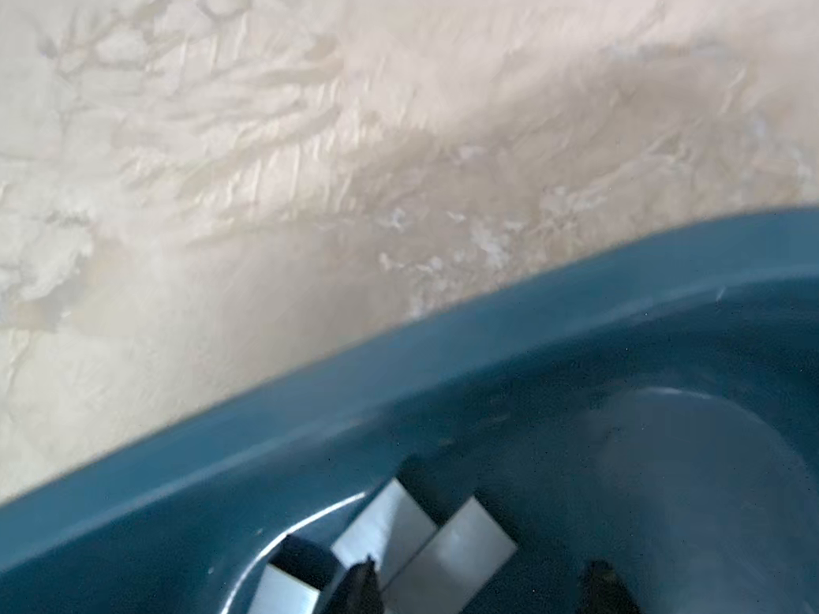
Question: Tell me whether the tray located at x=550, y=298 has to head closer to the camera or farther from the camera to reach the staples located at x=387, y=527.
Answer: farther

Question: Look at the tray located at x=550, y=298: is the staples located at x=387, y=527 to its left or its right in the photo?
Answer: left

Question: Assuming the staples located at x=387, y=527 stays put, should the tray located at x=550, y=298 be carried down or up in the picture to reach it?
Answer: down

